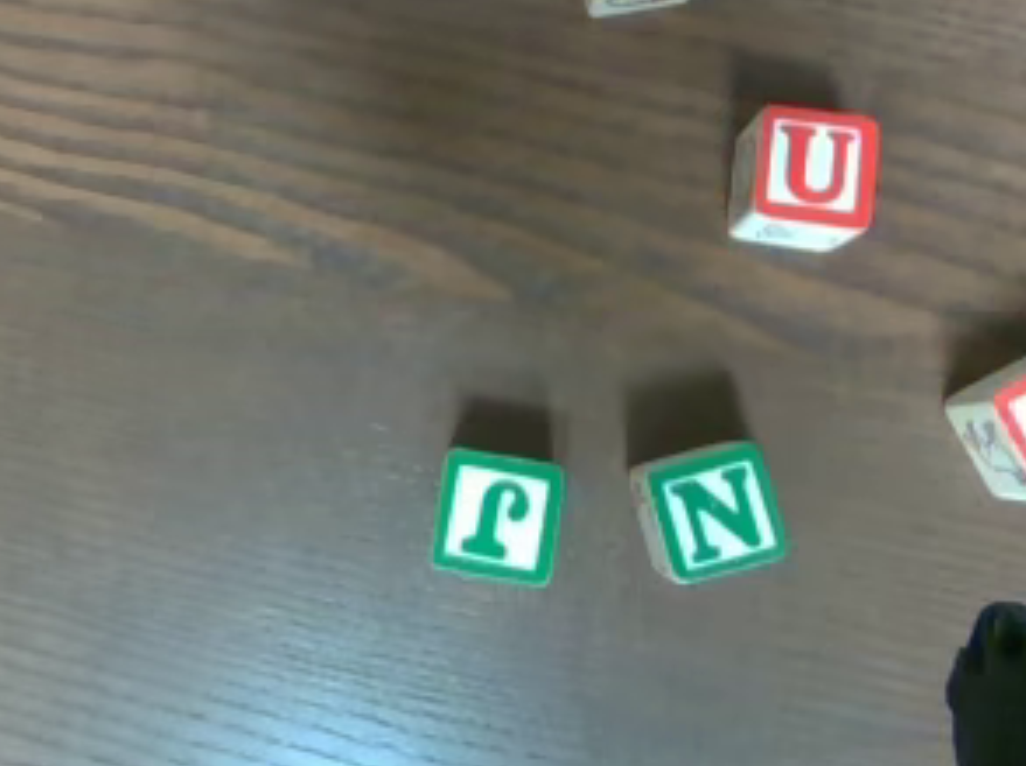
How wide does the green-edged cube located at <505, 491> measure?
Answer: 3.1 centimetres or so.
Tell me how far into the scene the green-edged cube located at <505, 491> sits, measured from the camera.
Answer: The green-edged cube located at <505, 491> sits about 28.7 centimetres away.
